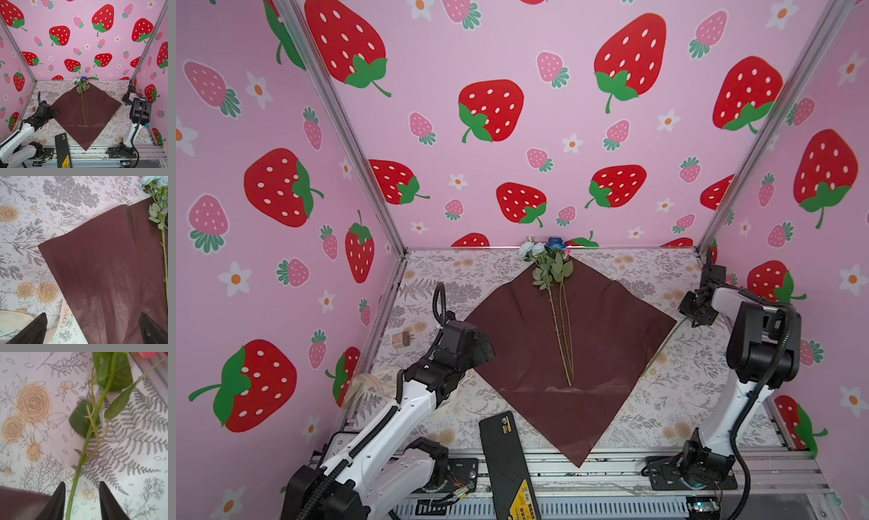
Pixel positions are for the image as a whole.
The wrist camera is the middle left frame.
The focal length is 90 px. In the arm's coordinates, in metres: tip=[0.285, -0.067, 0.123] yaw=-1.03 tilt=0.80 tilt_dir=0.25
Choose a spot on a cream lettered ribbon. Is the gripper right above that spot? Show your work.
Cream lettered ribbon: pixel (64, 315)
Where the gripper would land: (77, 305)
Offset right in the picture: about -0.025 m
Offset up in the picture: about -0.016 m
Picture right, in the arm's axes = (cos(yaw), sin(yaw)) = (cos(-1.03), sin(-1.03)) = (0.515, -0.857)
Picture up, in the arm's axes = (-sin(yaw), cos(yaw)) = (0.857, 0.515)
Move = offset right * picture right + offset up * picture up = -0.025 * (0.515, -0.857) + (-0.016) * (0.857, 0.515) = (-0.027, 0.013) m
New position = tip + move = (0.285, -0.067) + (-0.027, 0.013) = (0.258, -0.054) m
Distance to move = sqrt((-0.027)^2 + 0.013^2) = 0.030 m
Lined up (within 0.02 m)? 0.030 >= 0.02, so no
